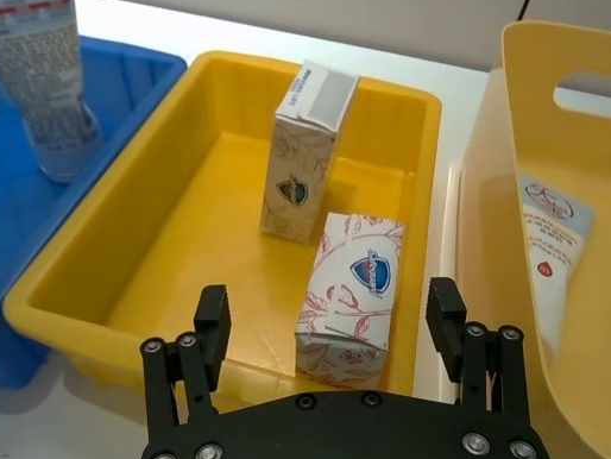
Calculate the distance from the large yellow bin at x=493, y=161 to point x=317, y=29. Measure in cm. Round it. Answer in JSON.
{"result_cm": 30}
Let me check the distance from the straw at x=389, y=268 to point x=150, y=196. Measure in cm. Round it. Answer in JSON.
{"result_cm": null}
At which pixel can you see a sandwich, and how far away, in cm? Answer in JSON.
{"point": null, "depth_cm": null}
